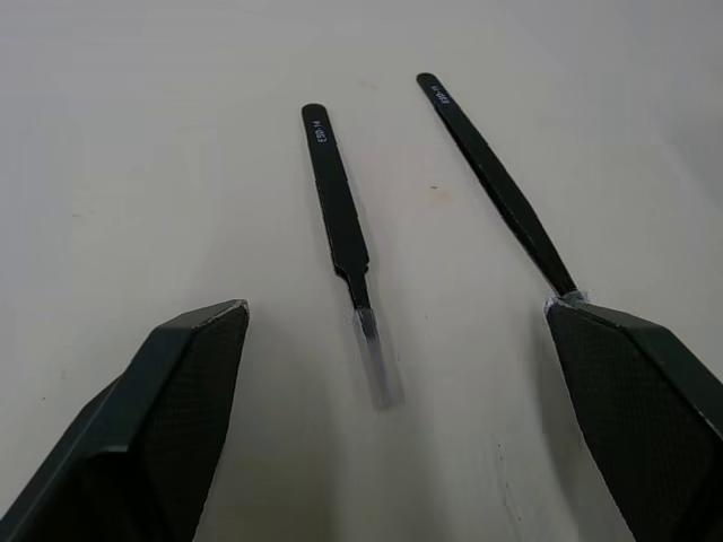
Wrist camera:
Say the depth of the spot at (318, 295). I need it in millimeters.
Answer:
109 millimeters
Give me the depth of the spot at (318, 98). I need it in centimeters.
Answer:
15.3 centimeters
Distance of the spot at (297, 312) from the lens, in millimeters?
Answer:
106 millimeters
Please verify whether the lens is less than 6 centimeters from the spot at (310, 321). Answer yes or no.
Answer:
No
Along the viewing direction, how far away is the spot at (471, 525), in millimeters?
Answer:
85 millimeters
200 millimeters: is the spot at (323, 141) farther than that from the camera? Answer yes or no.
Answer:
No
